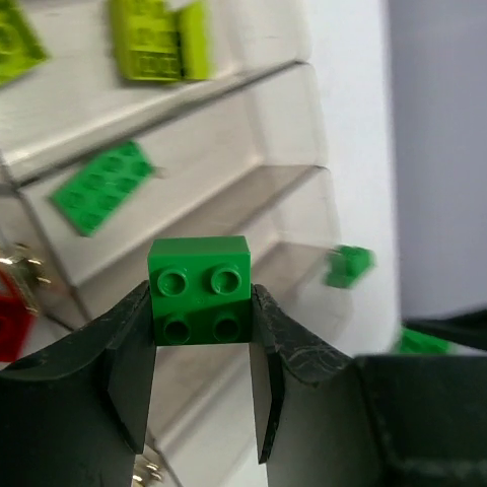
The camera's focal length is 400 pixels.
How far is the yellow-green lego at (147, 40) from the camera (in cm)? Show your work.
True span ≈ 3.8 cm
Opposite edges: (114, 44), (176, 37)
Apparent span = √((176 - 114)² + (44 - 37)²) = 62 px
Distance = focal length · true span / apparent span = 400 · 3.8 / 62 = 24.5 cm
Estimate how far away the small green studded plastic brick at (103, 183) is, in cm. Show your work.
True span ≈ 3.0 cm
Opposite edges: (87, 165), (121, 203)
Apparent span = √((121 - 87)² + (203 - 165)²) = 51 px
Distance = focal length · true span / apparent span = 400 · 3.0 / 51 = 23.5 cm
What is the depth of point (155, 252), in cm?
12.8
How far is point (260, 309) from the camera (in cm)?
11.3
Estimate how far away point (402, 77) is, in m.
0.560
